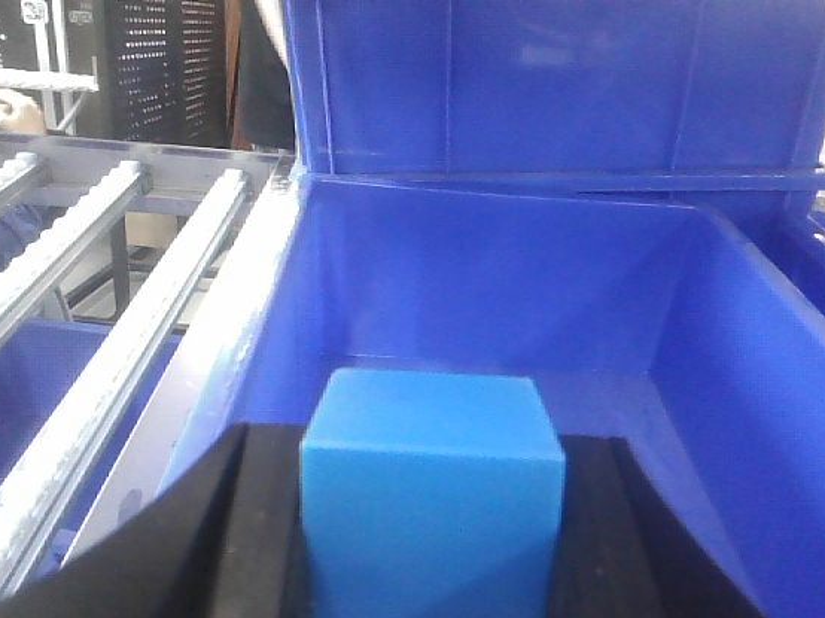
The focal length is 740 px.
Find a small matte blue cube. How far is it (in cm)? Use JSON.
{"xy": [432, 472], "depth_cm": 9.4}
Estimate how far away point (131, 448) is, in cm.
51.8
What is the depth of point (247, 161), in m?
1.112
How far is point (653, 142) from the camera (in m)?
0.627
